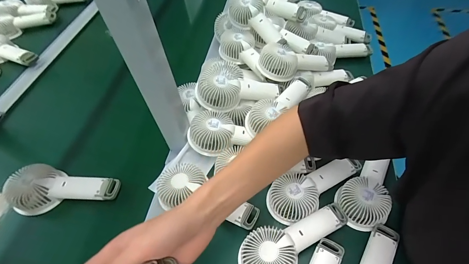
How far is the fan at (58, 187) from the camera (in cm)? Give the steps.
Endpoints: (6, 204), (119, 180)
Physical span ≈ 20.2 cm
Span in pixels = √((119 - 6)² + (204 - 180)²) = 116 px
Focal length ≈ 260 px
Distance = focal length × physical span / span in pixels = 260 × 20.2 / 116 = 45.3 cm
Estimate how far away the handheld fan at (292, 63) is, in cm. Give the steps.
Endpoints: (259, 53), (328, 70)
Physical span ≈ 16.1 cm
Span in pixels = √((328 - 259)² + (70 - 53)²) = 71 px
Distance = focal length × physical span / span in pixels = 260 × 16.1 / 71 = 59.0 cm
